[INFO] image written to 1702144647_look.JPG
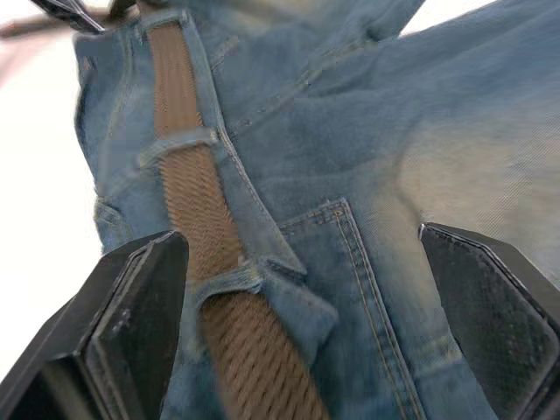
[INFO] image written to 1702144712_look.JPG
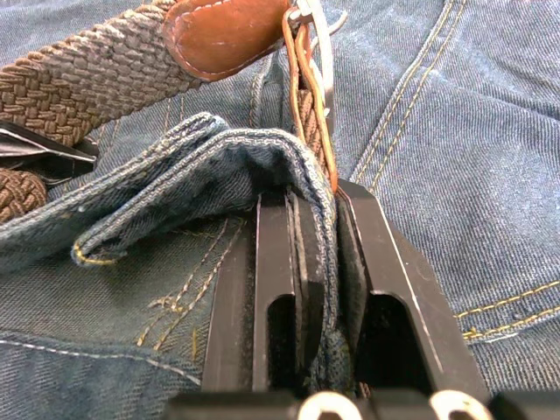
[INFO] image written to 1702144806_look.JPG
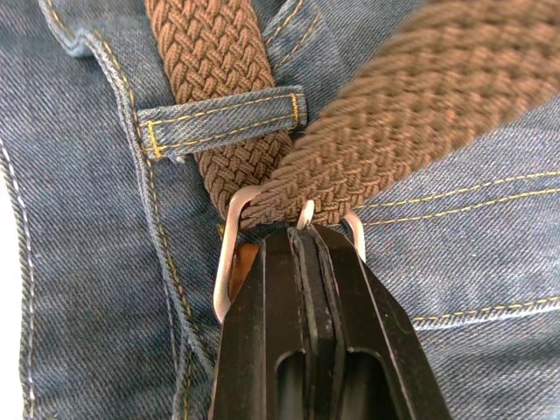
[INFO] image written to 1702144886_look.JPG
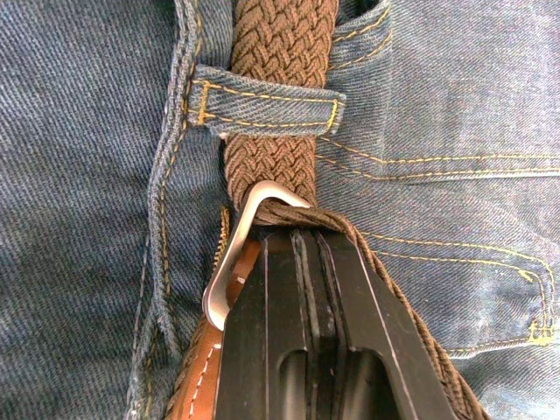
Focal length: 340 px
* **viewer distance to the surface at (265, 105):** 87 mm
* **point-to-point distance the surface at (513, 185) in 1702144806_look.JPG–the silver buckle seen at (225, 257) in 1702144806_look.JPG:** 95 mm
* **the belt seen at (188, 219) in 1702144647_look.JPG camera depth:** 173 mm
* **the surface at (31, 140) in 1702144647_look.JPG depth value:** 319 mm
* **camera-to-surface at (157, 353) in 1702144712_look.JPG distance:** 79 mm
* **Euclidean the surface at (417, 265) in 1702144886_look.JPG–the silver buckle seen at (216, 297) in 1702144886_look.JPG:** 72 mm
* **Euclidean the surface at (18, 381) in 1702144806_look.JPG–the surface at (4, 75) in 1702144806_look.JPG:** 88 mm
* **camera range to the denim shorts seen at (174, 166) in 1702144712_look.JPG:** 78 mm
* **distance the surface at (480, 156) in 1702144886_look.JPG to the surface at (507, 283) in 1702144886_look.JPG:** 51 mm
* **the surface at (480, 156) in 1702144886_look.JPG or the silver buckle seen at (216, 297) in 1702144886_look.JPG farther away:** the surface at (480, 156) in 1702144886_look.JPG
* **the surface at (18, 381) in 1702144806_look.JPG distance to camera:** 87 mm
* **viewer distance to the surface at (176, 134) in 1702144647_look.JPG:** 212 mm
